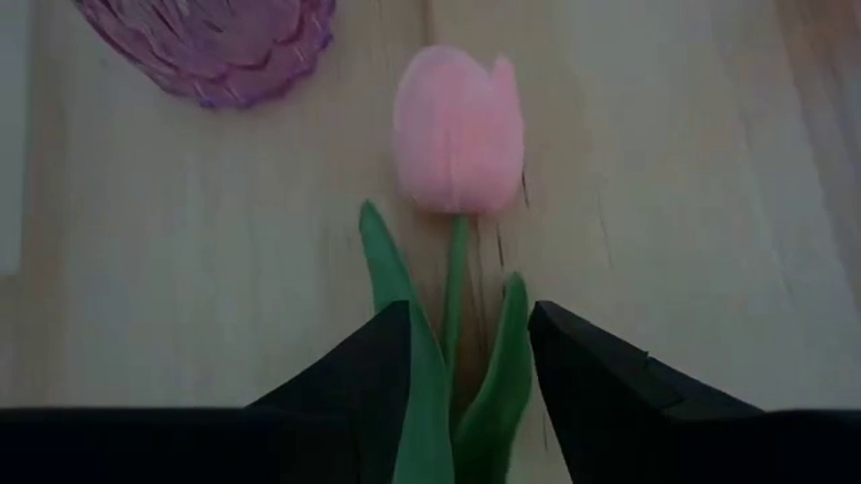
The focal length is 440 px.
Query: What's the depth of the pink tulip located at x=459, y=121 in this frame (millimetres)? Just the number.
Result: 113
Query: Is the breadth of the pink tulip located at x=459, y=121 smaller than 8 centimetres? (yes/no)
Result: yes
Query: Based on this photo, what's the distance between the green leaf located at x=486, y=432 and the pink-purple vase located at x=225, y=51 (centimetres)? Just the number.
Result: 12.7
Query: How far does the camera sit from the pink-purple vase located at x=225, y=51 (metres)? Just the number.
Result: 0.121
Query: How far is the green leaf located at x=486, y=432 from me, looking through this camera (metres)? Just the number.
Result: 0.116
